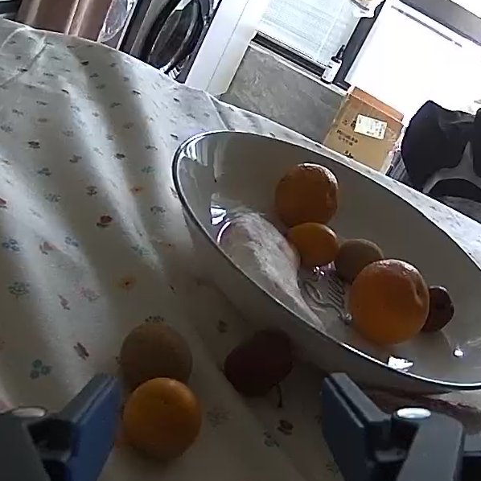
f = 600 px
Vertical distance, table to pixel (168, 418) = 0.015 metres
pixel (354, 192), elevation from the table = 0.028 metres
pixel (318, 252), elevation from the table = 0.016 metres
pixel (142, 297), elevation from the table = 0.000 metres
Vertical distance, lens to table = 0.149 metres
